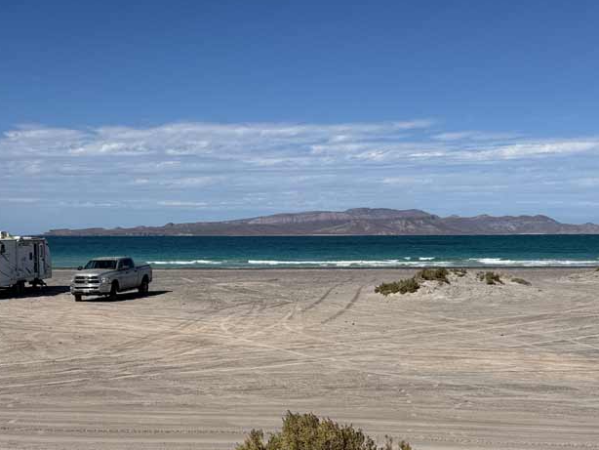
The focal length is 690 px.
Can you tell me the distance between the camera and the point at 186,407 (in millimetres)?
13683

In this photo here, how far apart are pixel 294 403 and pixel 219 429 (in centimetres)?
223

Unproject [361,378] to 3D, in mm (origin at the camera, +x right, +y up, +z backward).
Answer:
(1471, -3680, -16405)

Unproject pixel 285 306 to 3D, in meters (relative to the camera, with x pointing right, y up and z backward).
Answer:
(-0.64, -3.64, -30.22)

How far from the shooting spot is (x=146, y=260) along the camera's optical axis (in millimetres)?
76121

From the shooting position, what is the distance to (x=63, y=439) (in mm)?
11644

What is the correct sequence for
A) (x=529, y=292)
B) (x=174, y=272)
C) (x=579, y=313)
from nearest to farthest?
(x=579, y=313) < (x=529, y=292) < (x=174, y=272)

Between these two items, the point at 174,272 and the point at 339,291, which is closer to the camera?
the point at 339,291

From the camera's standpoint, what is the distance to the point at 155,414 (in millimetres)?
13168

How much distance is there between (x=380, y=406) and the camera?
45.3 feet

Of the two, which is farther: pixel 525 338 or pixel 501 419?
pixel 525 338

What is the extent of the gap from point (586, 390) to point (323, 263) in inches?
2078

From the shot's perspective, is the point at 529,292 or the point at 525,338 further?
the point at 529,292

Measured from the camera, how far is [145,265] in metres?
35.0

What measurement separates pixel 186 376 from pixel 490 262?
57928 millimetres

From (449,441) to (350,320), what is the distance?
48.6 ft

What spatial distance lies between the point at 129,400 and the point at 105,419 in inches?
52.5

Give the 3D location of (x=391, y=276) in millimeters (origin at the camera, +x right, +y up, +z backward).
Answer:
(6276, -3625, -47541)

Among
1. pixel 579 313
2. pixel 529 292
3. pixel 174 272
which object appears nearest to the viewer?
pixel 579 313

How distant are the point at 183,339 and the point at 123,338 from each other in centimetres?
191

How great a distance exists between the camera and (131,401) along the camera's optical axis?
14.1m

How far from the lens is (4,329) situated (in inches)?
898

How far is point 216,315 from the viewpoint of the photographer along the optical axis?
27.2m
